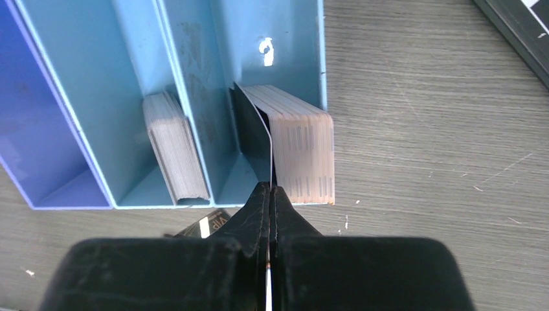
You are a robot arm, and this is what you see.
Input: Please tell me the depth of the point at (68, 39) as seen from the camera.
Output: approx. 16.3 cm
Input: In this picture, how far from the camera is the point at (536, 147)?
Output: approx. 20.6 cm
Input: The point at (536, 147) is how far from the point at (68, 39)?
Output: approx. 32.4 cm
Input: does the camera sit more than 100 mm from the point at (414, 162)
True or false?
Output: true
